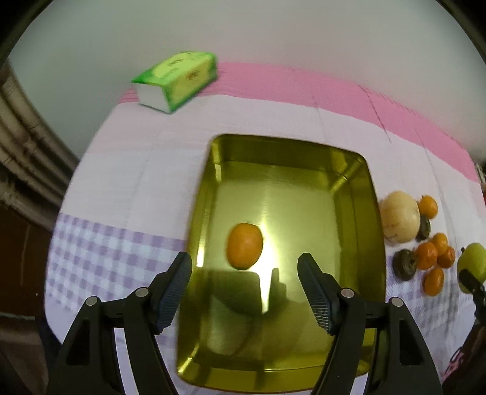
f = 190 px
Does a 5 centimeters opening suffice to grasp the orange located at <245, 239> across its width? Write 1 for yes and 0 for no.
1
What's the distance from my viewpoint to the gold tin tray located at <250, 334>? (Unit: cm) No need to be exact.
Depth: 15 centimeters.
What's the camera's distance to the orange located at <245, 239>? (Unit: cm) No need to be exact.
16 centimeters, roughly.
